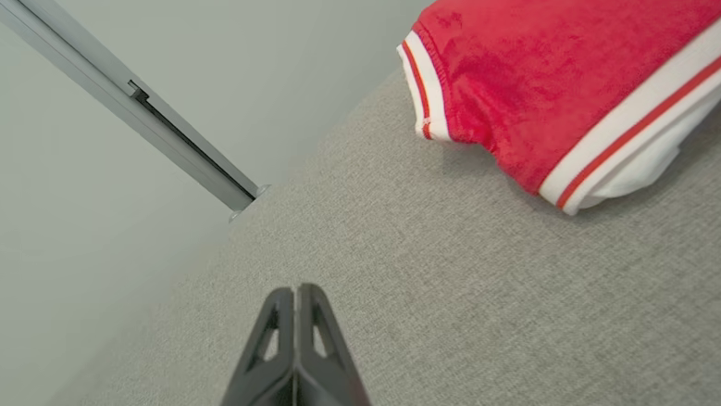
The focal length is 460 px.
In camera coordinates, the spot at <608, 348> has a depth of 16.9 cm.
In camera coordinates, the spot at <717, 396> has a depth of 14.3 cm.
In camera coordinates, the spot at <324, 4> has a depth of 59.9 cm.
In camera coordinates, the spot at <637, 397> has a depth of 15.4 cm.
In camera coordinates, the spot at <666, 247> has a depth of 18.0 cm.
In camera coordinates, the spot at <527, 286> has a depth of 20.1 cm.
